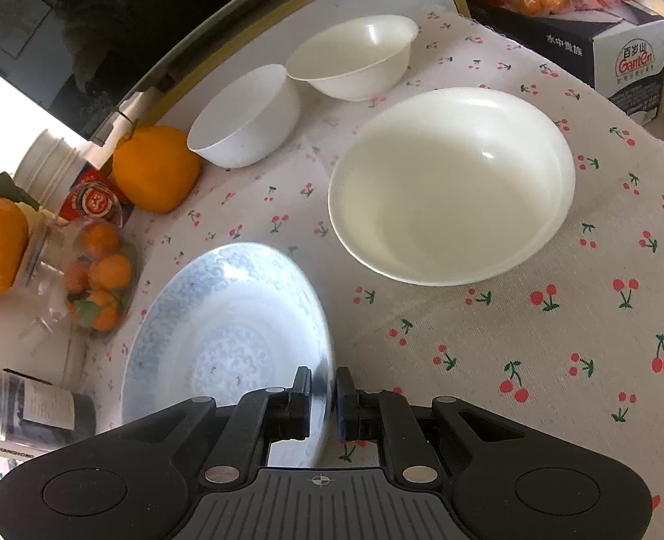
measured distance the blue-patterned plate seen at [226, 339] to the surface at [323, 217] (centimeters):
9.9
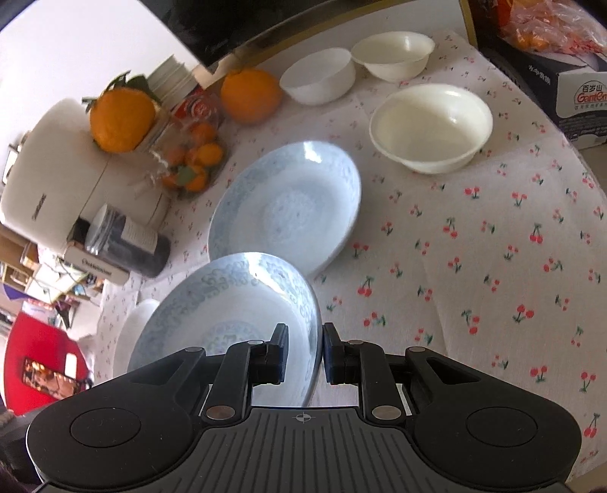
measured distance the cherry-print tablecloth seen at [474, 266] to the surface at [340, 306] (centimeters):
11.5
